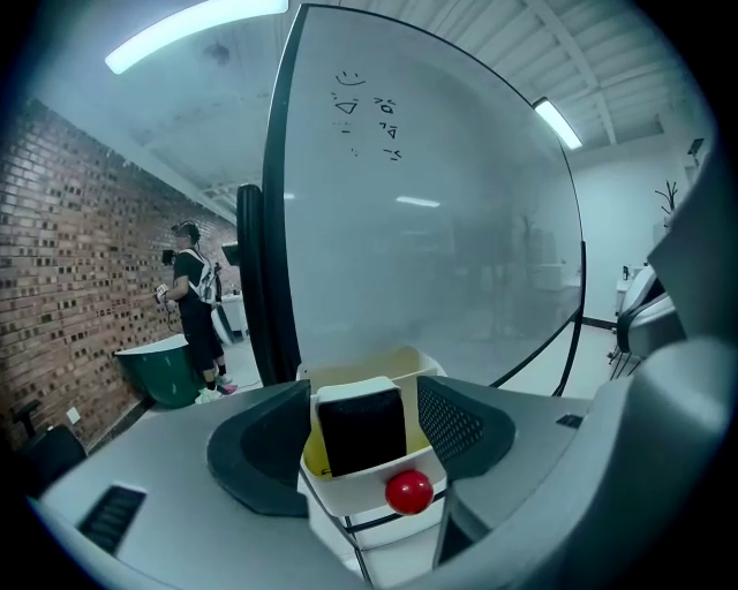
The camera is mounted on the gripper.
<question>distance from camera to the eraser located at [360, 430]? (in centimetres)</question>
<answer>approximately 8.3 centimetres</answer>
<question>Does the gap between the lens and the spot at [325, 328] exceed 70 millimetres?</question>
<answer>yes</answer>
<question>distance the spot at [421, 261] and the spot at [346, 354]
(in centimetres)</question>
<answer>approximately 12.8 centimetres</answer>
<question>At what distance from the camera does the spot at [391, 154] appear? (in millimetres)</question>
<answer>approximately 164 millimetres</answer>
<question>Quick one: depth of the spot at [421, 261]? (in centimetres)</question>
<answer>approximately 18.6 centimetres</answer>
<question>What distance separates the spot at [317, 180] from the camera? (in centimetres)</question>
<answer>approximately 14.5 centimetres</answer>
